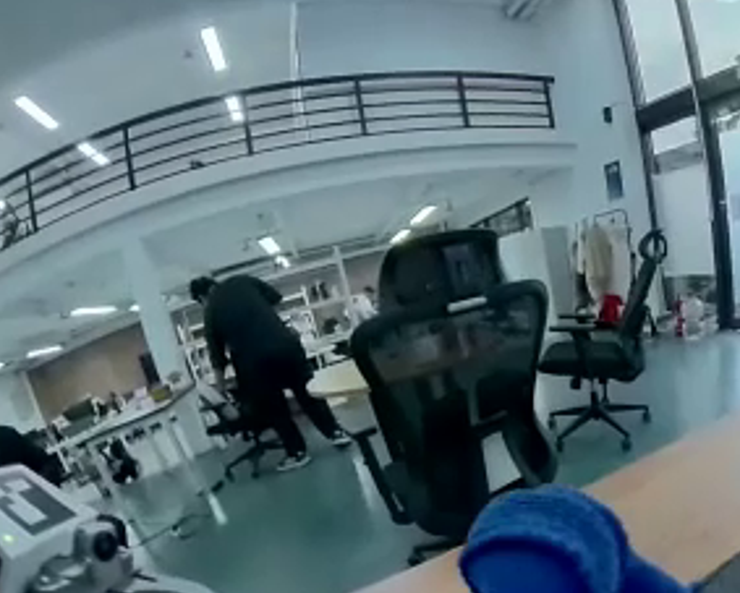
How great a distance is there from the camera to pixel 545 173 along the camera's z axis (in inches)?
231.82

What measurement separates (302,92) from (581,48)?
139.32 inches

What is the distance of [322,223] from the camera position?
6562 millimetres

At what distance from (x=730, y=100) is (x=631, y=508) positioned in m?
4.664

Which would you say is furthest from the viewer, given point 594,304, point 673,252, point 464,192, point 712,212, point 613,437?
point 464,192

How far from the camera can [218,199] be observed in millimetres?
4761

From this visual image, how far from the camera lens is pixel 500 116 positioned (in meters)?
5.307

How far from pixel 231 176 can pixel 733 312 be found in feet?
18.595

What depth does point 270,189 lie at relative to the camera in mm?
4798

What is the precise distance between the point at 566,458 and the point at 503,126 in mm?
4726

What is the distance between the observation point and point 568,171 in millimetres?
5297

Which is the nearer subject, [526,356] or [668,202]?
[526,356]

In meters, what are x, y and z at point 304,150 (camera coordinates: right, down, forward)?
(-0.771, -1.605, 4.751)

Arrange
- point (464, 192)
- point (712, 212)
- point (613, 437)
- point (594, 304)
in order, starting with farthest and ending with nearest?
point (464, 192) → point (594, 304) → point (712, 212) → point (613, 437)

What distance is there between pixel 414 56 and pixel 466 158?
1.622m

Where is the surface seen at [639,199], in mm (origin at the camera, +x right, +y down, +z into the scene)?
(3099, -1388, 4151)

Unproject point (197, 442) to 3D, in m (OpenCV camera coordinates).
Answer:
(-1.994, 1.477, 4.454)

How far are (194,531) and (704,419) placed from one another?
3454mm

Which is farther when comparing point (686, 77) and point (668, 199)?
point (668, 199)

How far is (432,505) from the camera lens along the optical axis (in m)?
0.965

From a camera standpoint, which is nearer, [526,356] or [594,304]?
[526,356]

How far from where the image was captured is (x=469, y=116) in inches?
206.66

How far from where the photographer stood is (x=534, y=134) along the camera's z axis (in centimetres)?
507.5
